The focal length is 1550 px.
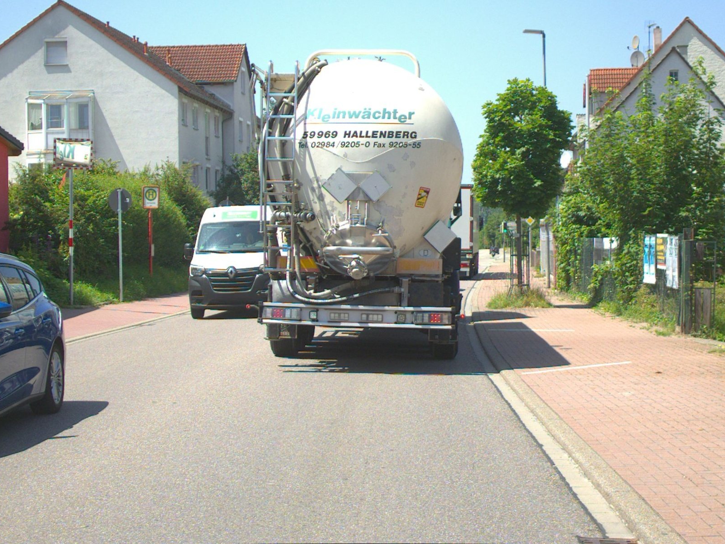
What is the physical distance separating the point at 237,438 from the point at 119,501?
297cm

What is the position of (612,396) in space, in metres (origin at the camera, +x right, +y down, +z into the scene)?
(2.49, 1.23, 15.48)

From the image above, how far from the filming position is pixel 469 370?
1949 cm

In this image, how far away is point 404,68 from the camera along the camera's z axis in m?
18.3

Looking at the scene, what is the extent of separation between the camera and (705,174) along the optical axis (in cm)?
3050

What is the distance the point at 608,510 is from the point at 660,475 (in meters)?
1.25

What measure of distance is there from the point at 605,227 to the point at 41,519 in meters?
32.1

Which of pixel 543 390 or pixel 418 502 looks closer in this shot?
pixel 418 502

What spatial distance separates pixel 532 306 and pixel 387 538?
27156 millimetres

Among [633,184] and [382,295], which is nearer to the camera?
[382,295]

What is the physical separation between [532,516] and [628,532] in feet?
2.15

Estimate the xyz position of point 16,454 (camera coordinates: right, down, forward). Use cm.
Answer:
(-258, 135, 1158)

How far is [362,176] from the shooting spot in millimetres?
17904

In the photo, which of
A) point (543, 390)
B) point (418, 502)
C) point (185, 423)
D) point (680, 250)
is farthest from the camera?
point (680, 250)

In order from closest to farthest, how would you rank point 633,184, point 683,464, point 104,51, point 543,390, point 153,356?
point 683,464 < point 543,390 < point 153,356 < point 633,184 < point 104,51

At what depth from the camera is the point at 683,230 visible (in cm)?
2971

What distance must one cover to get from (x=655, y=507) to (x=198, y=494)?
2768 mm

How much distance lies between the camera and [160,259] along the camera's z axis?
45472 millimetres

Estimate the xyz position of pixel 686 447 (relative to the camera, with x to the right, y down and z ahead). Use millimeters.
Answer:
(2394, 1286, 11470)

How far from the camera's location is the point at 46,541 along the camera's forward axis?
804 cm

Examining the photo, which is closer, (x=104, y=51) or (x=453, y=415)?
(x=453, y=415)

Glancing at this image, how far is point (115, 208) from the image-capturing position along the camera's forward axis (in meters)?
40.8

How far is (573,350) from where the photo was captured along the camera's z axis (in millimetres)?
22396
